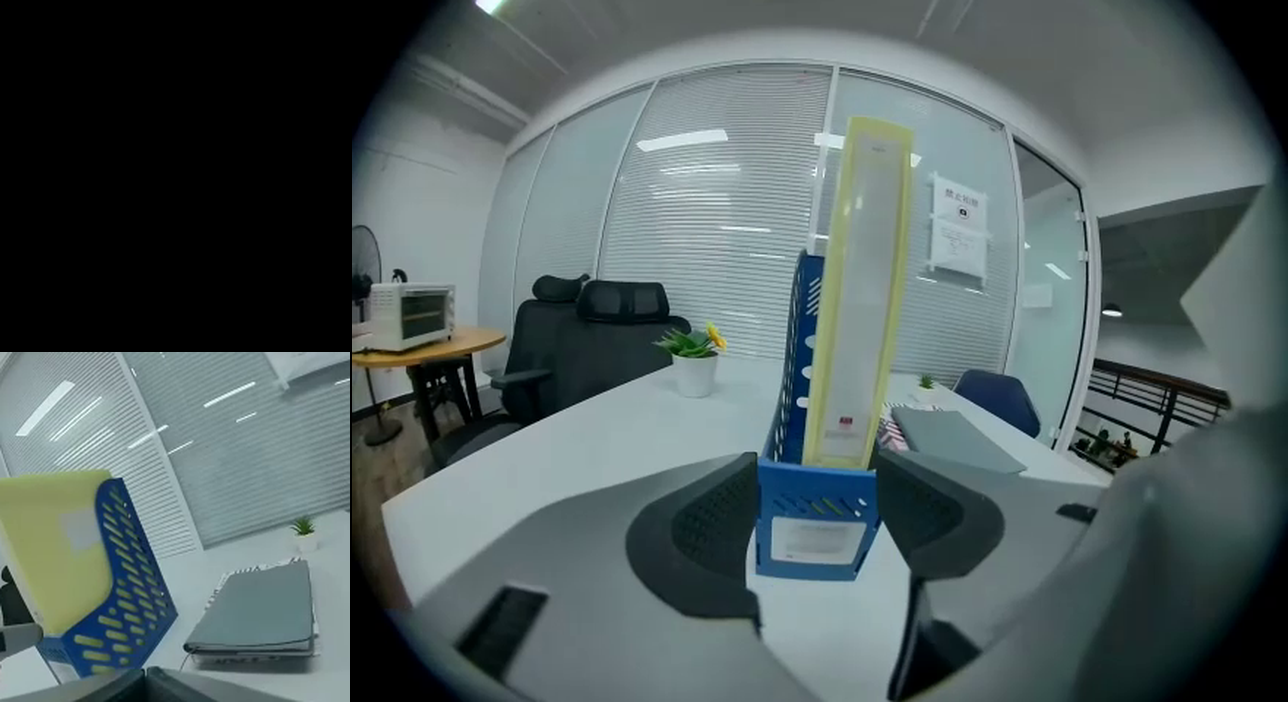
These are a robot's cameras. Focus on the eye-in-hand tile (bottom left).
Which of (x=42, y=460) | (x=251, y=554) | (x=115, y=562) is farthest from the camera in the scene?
(x=42, y=460)

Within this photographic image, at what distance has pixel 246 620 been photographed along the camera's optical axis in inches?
10.57

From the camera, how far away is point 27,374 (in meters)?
1.125

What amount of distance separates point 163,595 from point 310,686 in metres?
0.296

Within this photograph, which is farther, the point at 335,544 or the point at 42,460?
the point at 42,460

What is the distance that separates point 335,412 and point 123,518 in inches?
33.48

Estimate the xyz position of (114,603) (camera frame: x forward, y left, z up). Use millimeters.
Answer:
(305, 86, -111)

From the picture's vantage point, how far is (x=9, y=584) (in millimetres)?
1252

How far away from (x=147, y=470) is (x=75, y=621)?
2.735 ft

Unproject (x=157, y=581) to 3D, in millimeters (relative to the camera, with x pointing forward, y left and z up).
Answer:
(427, 32, -105)

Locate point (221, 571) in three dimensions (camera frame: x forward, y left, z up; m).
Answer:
(0.626, -0.133, -0.121)

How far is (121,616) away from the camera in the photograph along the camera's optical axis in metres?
0.309

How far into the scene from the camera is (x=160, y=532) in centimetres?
103.0

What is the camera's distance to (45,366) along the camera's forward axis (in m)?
1.071

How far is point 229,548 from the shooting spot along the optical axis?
828mm

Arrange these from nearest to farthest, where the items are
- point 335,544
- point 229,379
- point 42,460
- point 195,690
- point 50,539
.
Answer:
1. point 195,690
2. point 50,539
3. point 335,544
4. point 229,379
5. point 42,460

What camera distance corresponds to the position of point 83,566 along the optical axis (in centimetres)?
28.5

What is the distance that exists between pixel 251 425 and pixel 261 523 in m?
0.371

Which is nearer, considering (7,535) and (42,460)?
(7,535)

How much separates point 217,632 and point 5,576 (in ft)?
5.272

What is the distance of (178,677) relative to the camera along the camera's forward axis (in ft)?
0.276

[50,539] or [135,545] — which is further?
[135,545]

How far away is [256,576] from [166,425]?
2.532 feet
